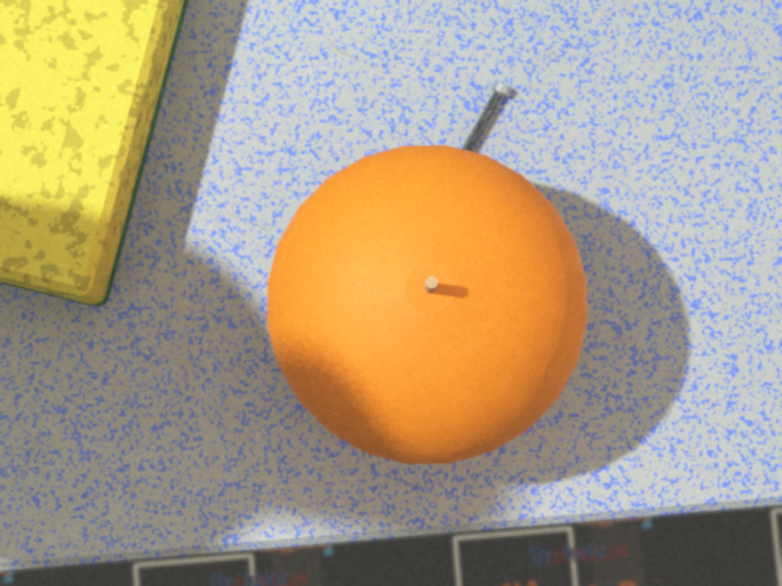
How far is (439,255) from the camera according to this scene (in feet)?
1.233

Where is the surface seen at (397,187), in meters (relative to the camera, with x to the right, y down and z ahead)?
(0.001, -0.023, 0.384)

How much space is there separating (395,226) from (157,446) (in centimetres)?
10.0

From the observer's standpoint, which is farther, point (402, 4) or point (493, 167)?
point (402, 4)

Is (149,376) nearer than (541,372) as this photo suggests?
No

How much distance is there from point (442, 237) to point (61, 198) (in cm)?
9.8

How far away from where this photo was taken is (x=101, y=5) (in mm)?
422

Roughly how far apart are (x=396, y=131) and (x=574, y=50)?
0.050 metres

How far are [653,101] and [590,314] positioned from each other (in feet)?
0.189

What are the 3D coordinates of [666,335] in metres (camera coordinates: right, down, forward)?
(0.069, 0.011, 0.443)

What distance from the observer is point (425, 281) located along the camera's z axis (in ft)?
1.199

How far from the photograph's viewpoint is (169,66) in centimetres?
44.7

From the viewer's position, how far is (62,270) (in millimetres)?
415

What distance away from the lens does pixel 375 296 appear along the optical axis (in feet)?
1.232

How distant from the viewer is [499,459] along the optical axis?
0.439 m

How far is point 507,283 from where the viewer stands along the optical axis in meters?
0.377

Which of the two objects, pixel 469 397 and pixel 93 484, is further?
pixel 93 484

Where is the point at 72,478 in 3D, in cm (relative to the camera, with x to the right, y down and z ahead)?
(-8.0, 4.6, 43.8)

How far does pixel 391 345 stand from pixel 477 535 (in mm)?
902

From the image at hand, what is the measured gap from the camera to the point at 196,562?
1257mm

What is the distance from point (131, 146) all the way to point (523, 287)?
0.107 m
